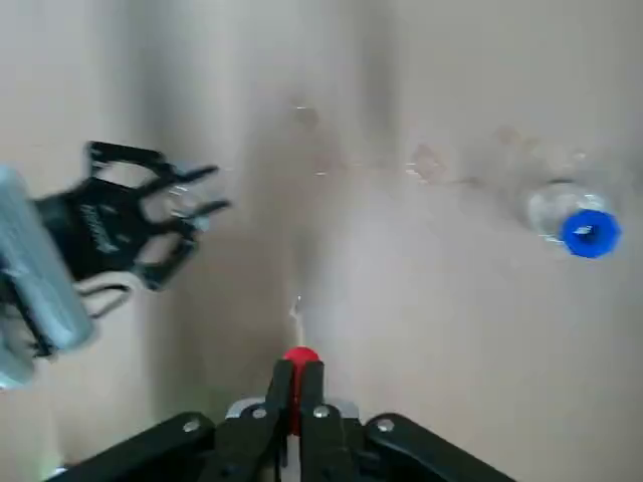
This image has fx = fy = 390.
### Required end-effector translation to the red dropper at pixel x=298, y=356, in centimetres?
0.1 to the left, 0.9 up, 0.0 back

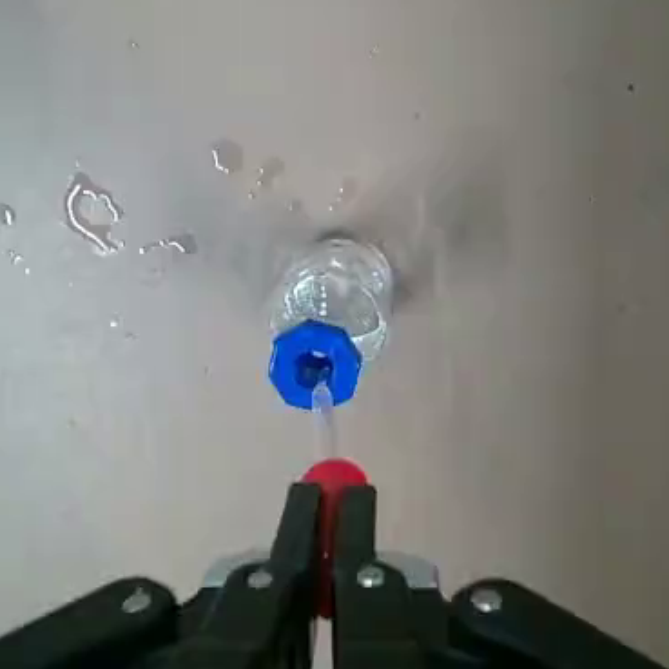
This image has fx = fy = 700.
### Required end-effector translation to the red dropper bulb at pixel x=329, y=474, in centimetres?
0.2 to the left, 0.9 up, 0.2 forward

